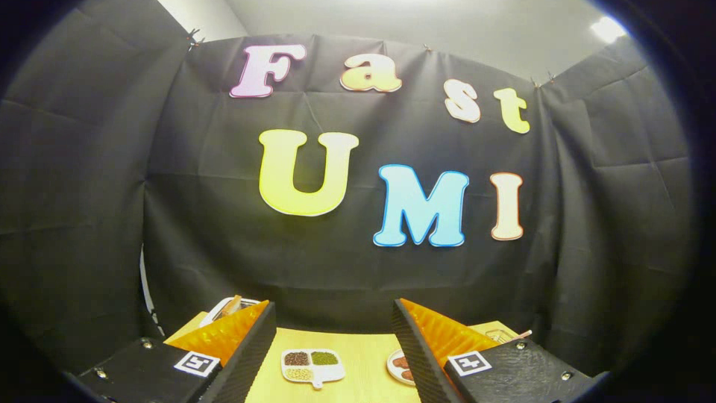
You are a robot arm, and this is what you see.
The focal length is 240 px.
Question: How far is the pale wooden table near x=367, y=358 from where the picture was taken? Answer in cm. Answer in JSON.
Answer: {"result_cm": 51.8}

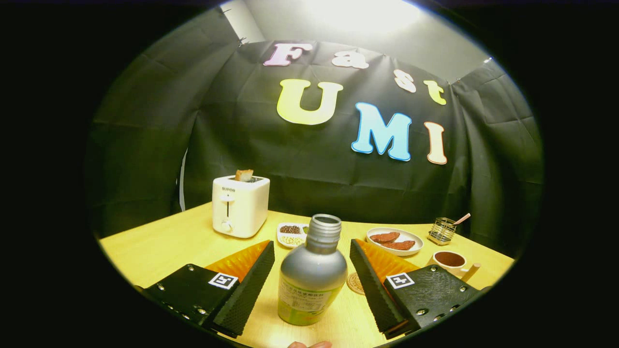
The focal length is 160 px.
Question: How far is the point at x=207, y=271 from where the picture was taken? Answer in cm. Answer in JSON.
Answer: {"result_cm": 6.7}

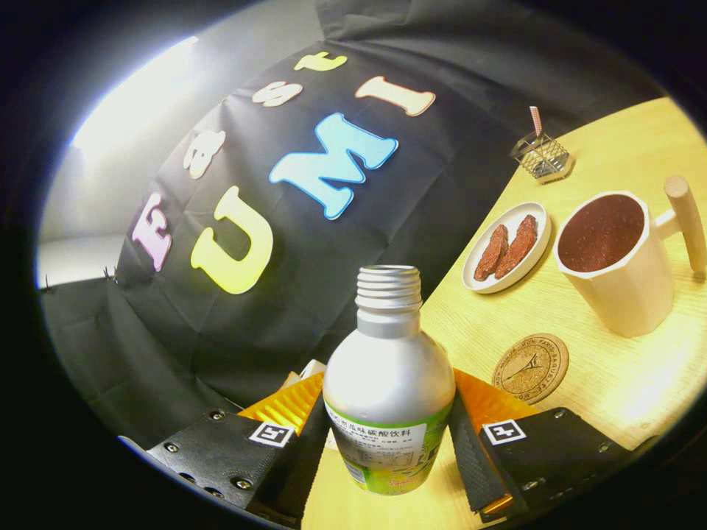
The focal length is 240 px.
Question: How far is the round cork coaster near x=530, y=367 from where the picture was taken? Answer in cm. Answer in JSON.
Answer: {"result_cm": 16.3}

